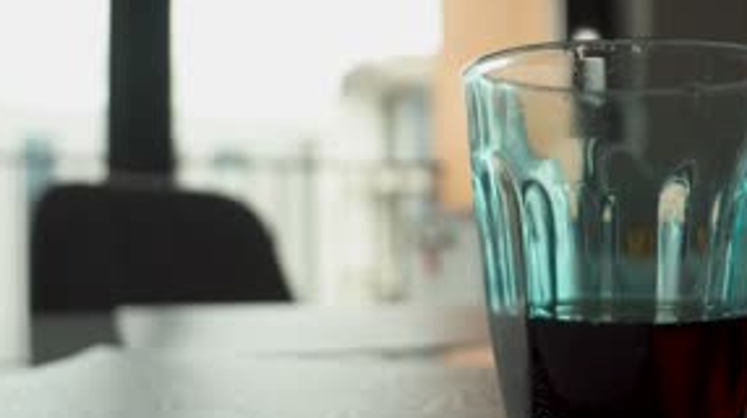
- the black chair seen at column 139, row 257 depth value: 249.4 cm
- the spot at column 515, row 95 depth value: 73.5 cm
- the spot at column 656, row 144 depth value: 73.6 cm
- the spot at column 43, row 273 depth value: 237.6 cm
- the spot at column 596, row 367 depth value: 70.6 cm
